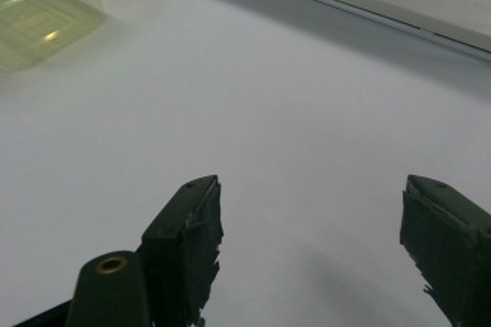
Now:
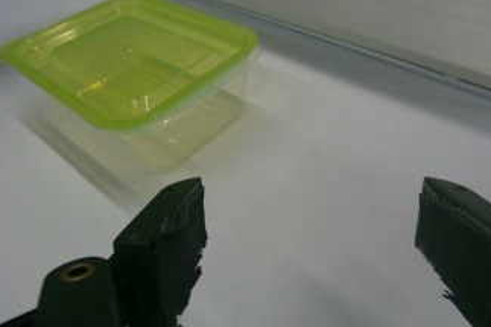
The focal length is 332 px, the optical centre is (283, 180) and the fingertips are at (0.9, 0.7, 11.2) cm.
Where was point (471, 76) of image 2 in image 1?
[447, 30]
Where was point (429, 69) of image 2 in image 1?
[401, 22]
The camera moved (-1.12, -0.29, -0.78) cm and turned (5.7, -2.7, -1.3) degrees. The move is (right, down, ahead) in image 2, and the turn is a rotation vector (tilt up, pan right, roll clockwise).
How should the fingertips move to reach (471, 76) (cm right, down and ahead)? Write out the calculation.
Match in image 1: (447, 30)
Lens distortion: small
Without the rotation = (447, 30) rotated by (-5.7, 2.7, 1.3) degrees = (463, 69)
Disparity in x = 463 - 471 = -8 px, too small to triangulate
Depth by eye: about 23.2 cm
Right of the camera: about 13.3 cm
Down from the camera: about -7.3 cm
From the fingertips = (right, down, depth) - fingertips = (13.3, -7.3, 23.2) - (0.9, 0.7, 11.2) = (12.4, -8.0, 12.0) cm
Between the fingers? no
